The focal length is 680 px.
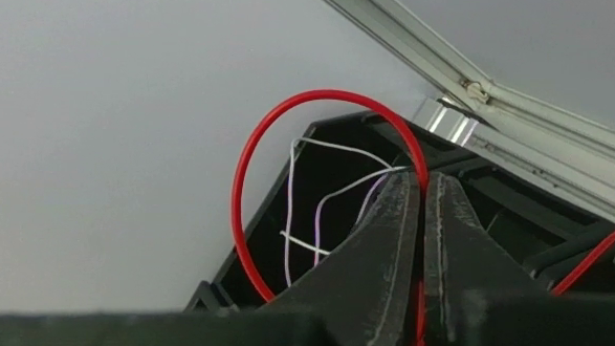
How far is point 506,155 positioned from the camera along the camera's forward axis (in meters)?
0.494

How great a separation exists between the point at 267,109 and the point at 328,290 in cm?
43.6

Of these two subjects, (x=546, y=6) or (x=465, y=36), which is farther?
(x=465, y=36)

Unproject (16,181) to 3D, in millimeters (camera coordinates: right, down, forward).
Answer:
(-180, 4, 465)

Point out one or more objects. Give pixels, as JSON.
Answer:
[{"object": "red cable", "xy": [240, 169]}]

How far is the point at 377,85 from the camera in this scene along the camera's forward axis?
21.64 inches

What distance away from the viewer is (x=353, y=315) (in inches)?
3.08

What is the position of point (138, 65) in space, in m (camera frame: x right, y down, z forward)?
(-0.109, -0.073, 0.469)

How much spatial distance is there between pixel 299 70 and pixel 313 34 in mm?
30

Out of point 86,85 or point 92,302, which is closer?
point 86,85

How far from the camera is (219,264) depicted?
1.793ft

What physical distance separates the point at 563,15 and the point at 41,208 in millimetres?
354

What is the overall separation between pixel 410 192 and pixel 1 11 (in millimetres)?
368

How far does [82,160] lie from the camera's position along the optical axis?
47.6 cm

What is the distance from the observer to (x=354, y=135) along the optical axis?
521 mm

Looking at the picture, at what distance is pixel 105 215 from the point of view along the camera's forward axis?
496 mm

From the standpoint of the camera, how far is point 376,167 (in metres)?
0.518

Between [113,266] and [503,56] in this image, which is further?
[113,266]
